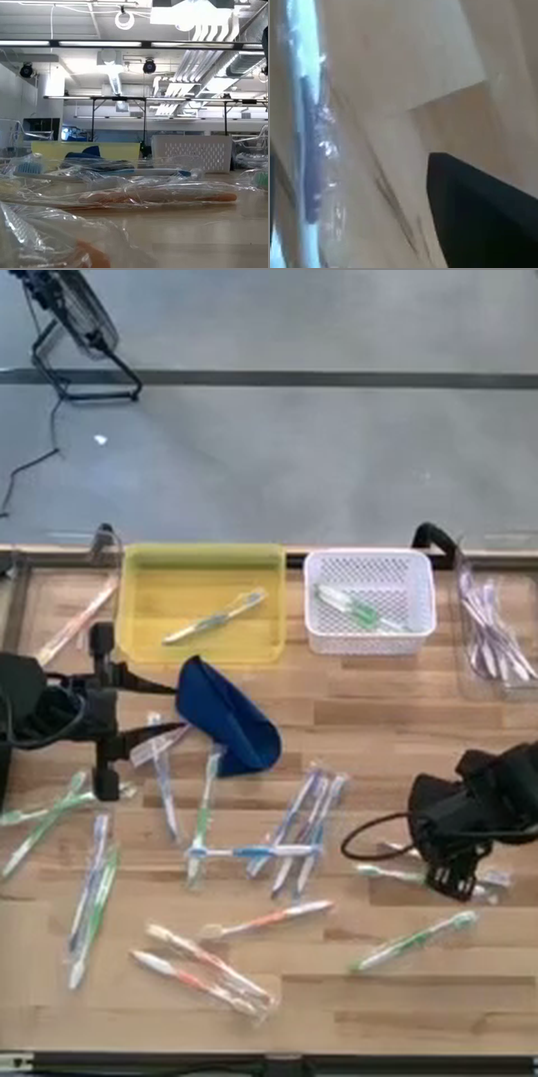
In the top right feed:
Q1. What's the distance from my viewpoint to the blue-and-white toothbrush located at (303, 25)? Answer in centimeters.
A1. roughly 15.4 cm

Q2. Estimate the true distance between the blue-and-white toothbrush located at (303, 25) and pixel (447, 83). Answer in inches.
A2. roughly 2.3 in

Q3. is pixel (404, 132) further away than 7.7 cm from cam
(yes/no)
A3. yes

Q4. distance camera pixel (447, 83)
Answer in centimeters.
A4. roughly 17.5 cm

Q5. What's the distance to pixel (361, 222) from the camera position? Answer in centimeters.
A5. roughly 18.6 cm

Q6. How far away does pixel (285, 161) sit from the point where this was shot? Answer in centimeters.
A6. roughly 17.5 cm

